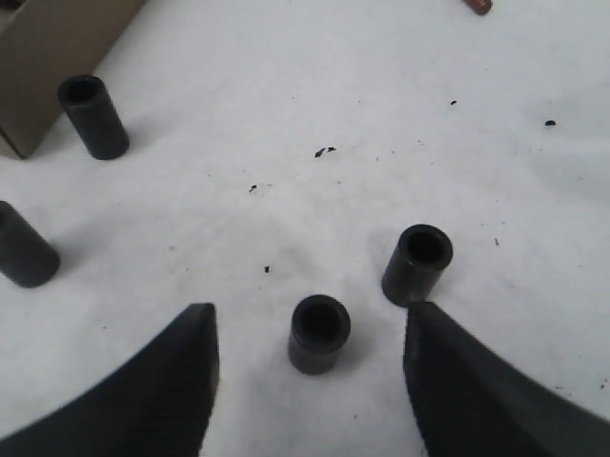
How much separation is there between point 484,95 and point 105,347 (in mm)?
203

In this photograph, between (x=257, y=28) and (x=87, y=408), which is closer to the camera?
(x=87, y=408)

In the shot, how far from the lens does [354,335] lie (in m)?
0.17

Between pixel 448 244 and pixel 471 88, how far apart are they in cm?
11.4

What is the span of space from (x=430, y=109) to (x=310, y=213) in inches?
3.32

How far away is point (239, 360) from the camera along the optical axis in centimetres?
16.6

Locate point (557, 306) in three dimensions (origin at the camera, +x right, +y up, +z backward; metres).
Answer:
(0.096, -0.038, -0.182)

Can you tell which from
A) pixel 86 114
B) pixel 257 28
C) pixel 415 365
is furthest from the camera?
pixel 257 28

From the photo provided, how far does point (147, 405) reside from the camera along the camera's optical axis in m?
0.07

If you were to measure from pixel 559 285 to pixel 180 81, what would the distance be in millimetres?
190

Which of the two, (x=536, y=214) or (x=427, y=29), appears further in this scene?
(x=427, y=29)

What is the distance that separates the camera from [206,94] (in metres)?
0.23

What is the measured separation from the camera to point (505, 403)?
7.2 centimetres

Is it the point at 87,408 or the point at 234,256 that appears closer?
the point at 87,408

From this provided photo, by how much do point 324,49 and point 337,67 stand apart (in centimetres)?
1.4

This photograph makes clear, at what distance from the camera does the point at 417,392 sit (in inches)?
3.76

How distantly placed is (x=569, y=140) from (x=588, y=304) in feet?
0.27

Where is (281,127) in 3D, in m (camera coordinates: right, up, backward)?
(-0.011, 0.038, -0.220)

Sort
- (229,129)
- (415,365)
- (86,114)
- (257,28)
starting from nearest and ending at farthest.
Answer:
(415,365), (86,114), (229,129), (257,28)

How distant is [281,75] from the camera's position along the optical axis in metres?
0.24

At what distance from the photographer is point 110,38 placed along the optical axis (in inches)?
9.29

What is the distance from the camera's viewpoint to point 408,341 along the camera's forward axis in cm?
10.1

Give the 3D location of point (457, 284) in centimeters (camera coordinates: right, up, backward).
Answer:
(5.9, -3.0, -18.4)
